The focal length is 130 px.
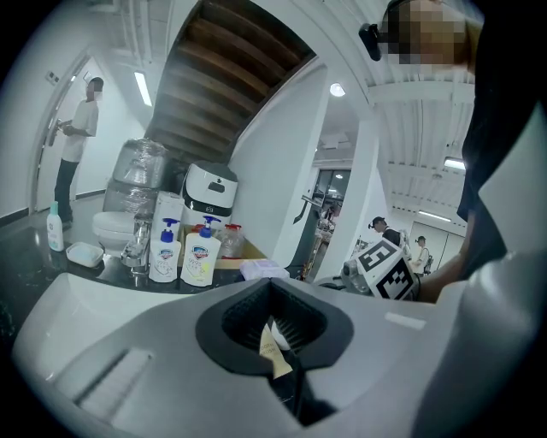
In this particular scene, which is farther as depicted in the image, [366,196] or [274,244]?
[366,196]

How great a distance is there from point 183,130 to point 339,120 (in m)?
3.020

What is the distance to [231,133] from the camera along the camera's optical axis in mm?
1690

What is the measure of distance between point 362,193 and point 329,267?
3.020 feet

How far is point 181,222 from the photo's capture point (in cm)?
102.1

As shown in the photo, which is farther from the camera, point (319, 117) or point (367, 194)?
point (367, 194)

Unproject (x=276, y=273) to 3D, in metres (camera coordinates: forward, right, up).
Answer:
(0.437, 0.013, -0.198)

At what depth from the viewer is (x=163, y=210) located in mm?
733

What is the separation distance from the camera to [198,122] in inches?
54.46

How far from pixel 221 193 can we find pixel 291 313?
1.306 m

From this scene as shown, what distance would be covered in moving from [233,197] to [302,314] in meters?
1.443

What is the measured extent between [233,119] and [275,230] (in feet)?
5.349

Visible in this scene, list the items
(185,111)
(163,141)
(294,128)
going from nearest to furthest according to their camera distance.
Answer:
1. (294,128)
2. (185,111)
3. (163,141)

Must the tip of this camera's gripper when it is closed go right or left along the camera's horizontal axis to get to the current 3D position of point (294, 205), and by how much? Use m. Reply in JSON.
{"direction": "right", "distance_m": 0.146}

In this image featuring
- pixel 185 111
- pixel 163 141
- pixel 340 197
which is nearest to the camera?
pixel 185 111

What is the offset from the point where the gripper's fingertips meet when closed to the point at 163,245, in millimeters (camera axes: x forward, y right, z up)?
(141, -269, -12)

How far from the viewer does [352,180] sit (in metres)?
1.370

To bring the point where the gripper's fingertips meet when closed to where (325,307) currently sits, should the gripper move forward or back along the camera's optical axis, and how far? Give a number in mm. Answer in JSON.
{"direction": "back", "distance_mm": 53}

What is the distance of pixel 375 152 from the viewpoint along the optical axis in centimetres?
124.9

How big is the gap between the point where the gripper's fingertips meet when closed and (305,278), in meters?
1.779

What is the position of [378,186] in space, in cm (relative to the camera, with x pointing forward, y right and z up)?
(368.6, 364.9, 107.0)

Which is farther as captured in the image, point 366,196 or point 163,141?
point 163,141

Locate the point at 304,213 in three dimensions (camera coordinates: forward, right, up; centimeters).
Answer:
(138.7, 34.8, 4.7)

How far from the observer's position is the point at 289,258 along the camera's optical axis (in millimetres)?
1363

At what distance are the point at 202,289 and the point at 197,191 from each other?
3.387 feet

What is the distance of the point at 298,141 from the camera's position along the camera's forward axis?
0.947 m

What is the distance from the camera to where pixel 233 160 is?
6.751ft
